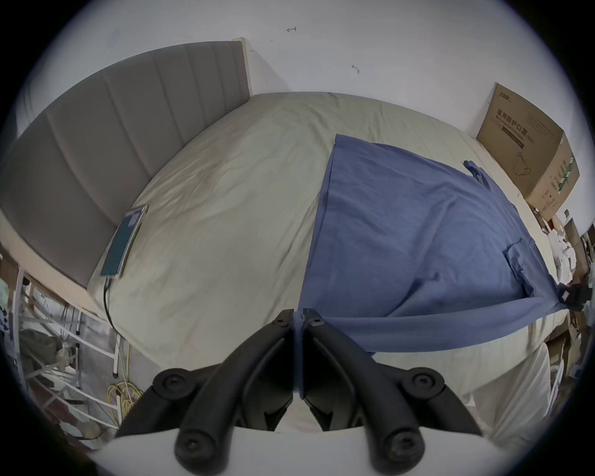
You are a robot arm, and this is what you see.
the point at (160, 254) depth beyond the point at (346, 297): 3.9 cm
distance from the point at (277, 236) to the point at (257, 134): 34.2 cm
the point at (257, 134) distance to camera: 41.2 cm
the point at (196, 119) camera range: 44.5 cm
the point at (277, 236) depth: 22.9 cm
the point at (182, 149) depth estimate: 42.0 cm
